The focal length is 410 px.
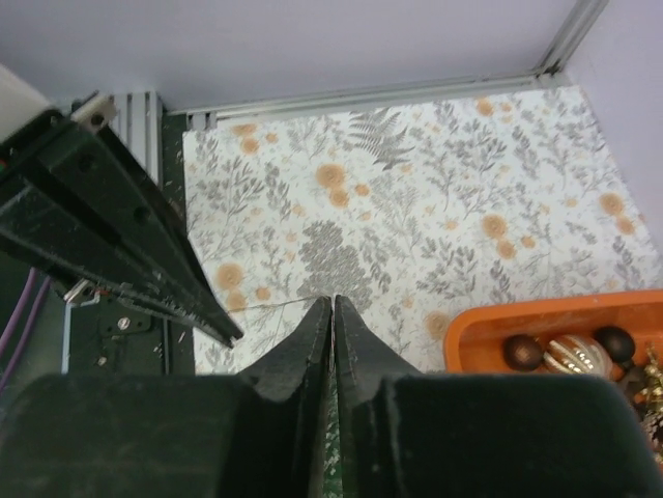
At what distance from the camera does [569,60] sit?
2.422ft

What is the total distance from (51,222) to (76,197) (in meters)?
0.016

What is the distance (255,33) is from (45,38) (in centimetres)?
29.6

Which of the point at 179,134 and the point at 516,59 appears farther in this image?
the point at 516,59

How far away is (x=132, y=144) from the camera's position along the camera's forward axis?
651 mm

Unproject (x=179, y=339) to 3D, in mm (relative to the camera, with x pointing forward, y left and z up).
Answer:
(554, 214, -118)

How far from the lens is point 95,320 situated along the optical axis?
0.549 m

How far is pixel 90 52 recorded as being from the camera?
60.2cm

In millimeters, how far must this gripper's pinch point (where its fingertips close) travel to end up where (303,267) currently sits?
443

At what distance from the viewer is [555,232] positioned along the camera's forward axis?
62.3 cm

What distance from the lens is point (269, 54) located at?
2.158ft

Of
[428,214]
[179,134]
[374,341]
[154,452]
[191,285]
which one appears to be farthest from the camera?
[179,134]

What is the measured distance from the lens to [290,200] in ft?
2.055

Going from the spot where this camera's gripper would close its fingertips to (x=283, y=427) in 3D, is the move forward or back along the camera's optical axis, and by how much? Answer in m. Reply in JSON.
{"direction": "back", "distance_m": 0.103}

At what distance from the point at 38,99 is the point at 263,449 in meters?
0.190

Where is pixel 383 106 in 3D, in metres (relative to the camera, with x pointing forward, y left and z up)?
(0.696, -0.083, 0.252)

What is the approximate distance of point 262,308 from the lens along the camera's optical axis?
0.567 metres

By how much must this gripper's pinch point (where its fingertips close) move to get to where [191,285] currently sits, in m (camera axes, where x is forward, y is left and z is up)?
(0.050, 0.069, 0.003)

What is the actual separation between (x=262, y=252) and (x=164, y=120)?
0.303m

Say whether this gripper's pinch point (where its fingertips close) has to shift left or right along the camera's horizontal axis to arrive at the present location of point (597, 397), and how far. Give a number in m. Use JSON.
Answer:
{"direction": "right", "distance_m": 0.023}

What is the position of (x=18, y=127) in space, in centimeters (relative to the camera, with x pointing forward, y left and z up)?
(16.1, 12.7, 5.1)

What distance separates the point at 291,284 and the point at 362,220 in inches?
5.71

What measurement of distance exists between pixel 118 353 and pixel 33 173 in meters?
0.442

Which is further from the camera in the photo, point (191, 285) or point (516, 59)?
point (516, 59)

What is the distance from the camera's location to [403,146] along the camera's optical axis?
0.667 meters

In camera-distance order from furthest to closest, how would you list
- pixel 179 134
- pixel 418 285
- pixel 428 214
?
pixel 179 134 → pixel 428 214 → pixel 418 285
